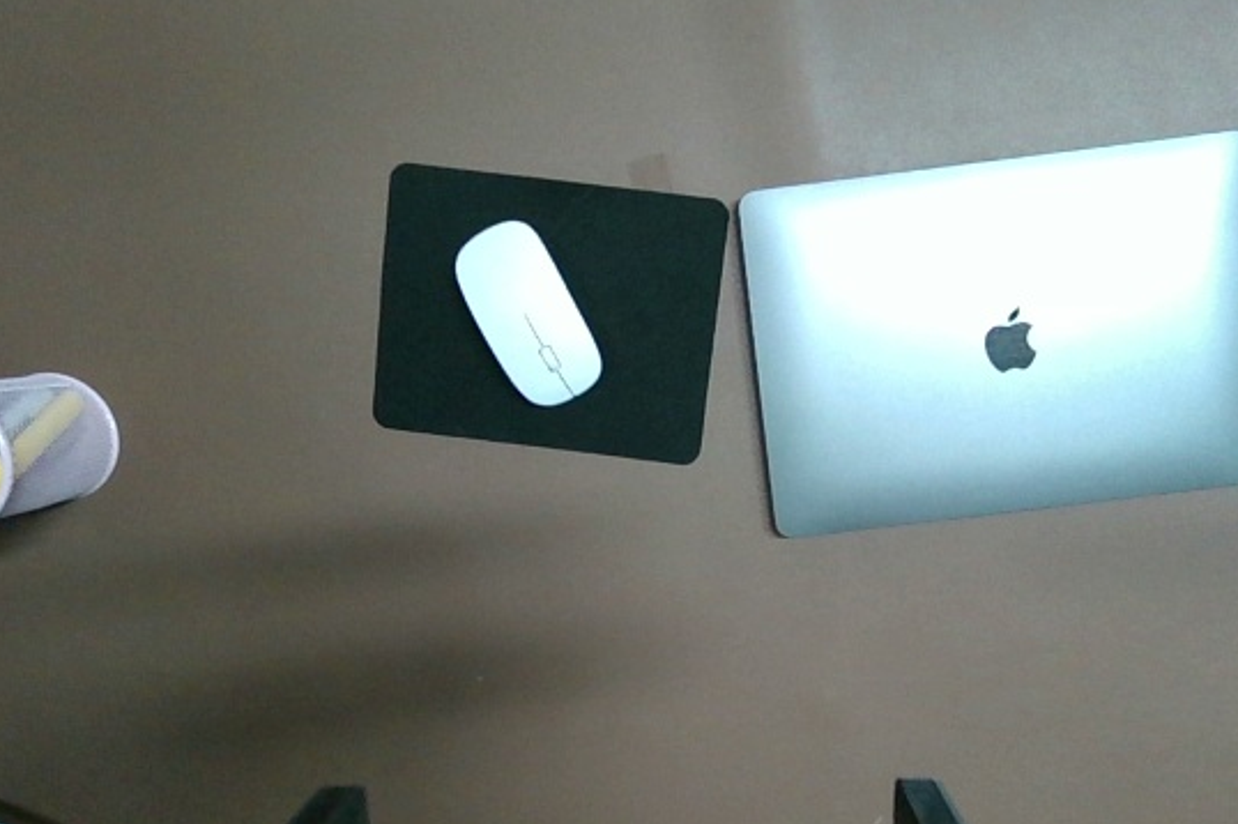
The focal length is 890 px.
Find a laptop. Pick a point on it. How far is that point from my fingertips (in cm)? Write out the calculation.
Where the fingertips would meet: pixel (636, 802), depth ≈ 16.4 cm
Laptop: pixel (999, 334), depth ≈ 53.7 cm
Ahead = object depth − fingertip depth = 53.7 − 16.4 = 37.3 cm
Right of the fingertips ≈ 19.6 cm
Down from the fingertips ≈ -14.1 cm
Straight-line distance = √(ahead² + right² + down²) = √(37.3² + 19.6² + (-14.1)²) = 44.4 cm
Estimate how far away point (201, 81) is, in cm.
53.1
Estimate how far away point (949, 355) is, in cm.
53.9
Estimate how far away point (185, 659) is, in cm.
58.3
